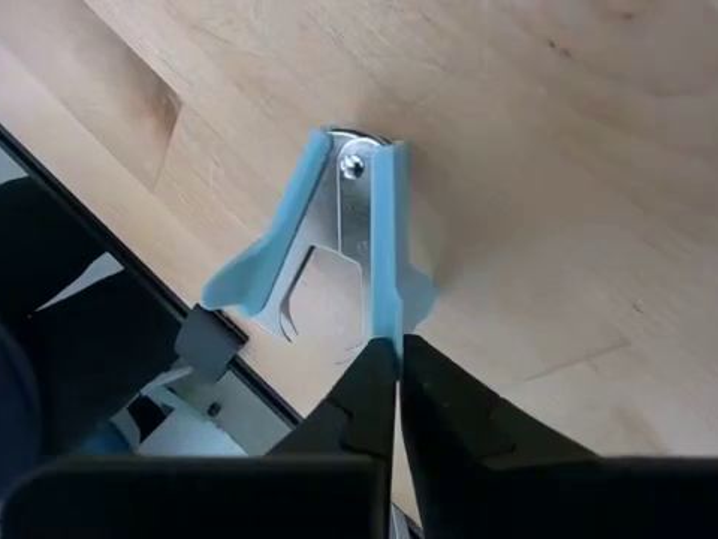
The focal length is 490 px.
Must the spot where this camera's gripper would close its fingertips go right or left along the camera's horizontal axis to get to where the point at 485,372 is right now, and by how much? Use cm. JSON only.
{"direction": "right", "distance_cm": 2.8}

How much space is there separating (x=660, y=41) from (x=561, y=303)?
55 millimetres

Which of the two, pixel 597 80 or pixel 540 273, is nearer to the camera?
pixel 597 80

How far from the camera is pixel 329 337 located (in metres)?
0.167

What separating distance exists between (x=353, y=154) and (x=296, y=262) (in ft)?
0.094

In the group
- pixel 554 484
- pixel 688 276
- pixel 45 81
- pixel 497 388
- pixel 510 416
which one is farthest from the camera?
pixel 45 81

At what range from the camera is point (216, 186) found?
15.1cm

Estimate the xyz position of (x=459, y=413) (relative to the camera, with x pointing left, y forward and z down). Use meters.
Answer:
(-0.014, 0.069, 0.021)

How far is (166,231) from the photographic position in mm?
183

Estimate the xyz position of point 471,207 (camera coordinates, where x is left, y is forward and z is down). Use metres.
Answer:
(-0.025, 0.108, -0.014)

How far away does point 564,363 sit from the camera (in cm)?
12.0

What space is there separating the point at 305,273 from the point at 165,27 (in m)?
0.078

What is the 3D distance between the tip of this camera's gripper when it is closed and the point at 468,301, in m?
0.028

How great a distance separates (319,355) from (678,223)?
4.76 inches

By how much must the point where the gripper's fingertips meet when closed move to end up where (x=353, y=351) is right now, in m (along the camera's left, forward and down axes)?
(0.010, 0.055, 0.008)

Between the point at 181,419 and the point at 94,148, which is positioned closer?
the point at 94,148

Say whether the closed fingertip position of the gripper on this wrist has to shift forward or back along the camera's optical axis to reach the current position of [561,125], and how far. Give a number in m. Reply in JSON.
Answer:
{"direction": "back", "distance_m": 0.021}

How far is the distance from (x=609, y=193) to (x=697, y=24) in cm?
2.9

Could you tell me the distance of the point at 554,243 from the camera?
103mm

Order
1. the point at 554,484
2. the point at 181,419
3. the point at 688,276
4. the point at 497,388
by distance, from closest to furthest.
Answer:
the point at 554,484 < the point at 688,276 < the point at 497,388 < the point at 181,419

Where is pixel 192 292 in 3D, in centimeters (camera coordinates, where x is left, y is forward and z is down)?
(7.0, 20.0, 1.0)

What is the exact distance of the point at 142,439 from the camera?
191.2 cm

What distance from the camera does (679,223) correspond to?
8.8 cm

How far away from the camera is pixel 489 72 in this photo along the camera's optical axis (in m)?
0.090

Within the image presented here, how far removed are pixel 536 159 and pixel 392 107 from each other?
0.032 metres

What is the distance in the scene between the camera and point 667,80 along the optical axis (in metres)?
0.077

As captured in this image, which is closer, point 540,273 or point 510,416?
point 510,416
